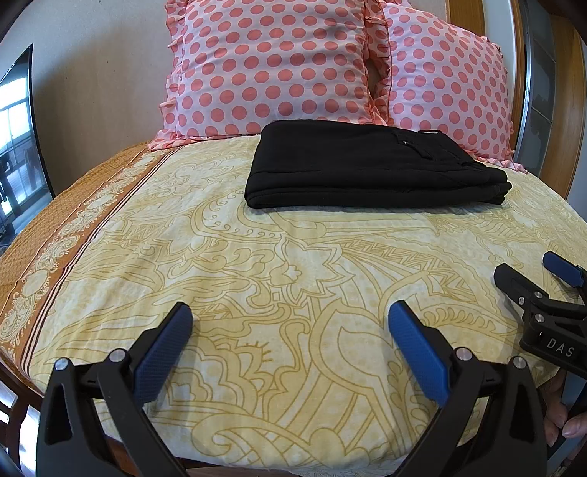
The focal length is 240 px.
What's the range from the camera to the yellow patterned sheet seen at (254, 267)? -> Roughly 145 mm
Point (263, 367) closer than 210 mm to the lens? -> Yes
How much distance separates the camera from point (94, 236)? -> Roughly 172 mm
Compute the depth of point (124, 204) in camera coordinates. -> Roughly 223 mm
